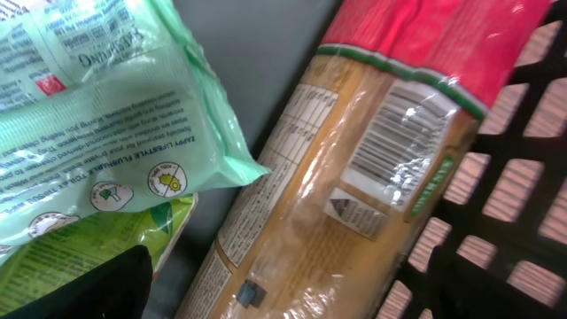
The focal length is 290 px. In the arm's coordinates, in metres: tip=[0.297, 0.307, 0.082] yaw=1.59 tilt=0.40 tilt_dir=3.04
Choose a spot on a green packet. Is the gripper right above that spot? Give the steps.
Green packet: at (64, 253)
Spot straight below the gripper: (280, 241)
Offset right in the picture ~ -0.079 m
Offset up in the picture ~ -0.001 m
Picture right, in the arm's axes = (cos(yaw), sin(yaw)) = (cos(1.59), sin(1.59)) = (-0.019, 1.000)
Picture up, in the arm's axes = (-sin(yaw), cos(yaw)) = (-1.000, -0.019)
Move = offset right * picture right + offset up * picture up = -0.079 * (-0.019, 1.000) + (-0.001) * (-1.000, -0.019) = (0.003, -0.079) m
New position = tip + move = (0.297, 0.307) + (0.003, -0.079) = (0.300, 0.228) m
Length of the move = sqrt(0.003**2 + (-0.079)**2) = 0.079 m
Lined up (within 0.02 m)? 0.079 >= 0.02, so no
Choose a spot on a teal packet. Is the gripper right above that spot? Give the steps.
Teal packet: at (151, 127)
Spot straight below the gripper: (280, 241)
Offset right in the picture ~ -0.042 m
Offset up in the picture ~ 0.044 m
Picture right, in the arm's axes = (cos(yaw), sin(yaw)) = (cos(1.59), sin(1.59)) = (-0.019, 1.000)
Picture up, in the arm's axes = (-sin(yaw), cos(yaw)) = (-1.000, -0.019)
Move = offset right * picture right + offset up * picture up = -0.042 * (-0.019, 1.000) + 0.044 * (-1.000, -0.019) = (-0.043, -0.043) m
New position = tip + move = (0.297, 0.307) + (-0.043, -0.043) = (0.254, 0.264) m
Length of the move = sqrt((-0.043)**2 + (-0.043)**2) = 0.061 m
Lined up (within 0.02 m)? 0.061 >= 0.02, so no
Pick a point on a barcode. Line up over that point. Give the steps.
Barcode: at (402, 138)
Spot straight below the gripper: (280, 241)
Offset right in the picture ~ 0.047 m
Offset up in the picture ~ 0.042 m
Picture right, in the arm's axes = (cos(yaw), sin(yaw)) = (cos(1.59), sin(1.59)) = (-0.019, 1.000)
Picture up, in the arm's axes = (-sin(yaw), cos(yaw)) = (-1.000, -0.019)
Move = offset right * picture right + offset up * picture up = 0.047 * (-0.019, 1.000) + 0.042 * (-1.000, -0.019) = (-0.043, 0.046) m
New position = tip + move = (0.297, 0.307) + (-0.043, 0.046) = (0.254, 0.353) m
Length of the move = sqrt((-0.043)**2 + 0.046**2) = 0.063 m
Already lined up (within 0.02 m)? 0.063 >= 0.02, so no
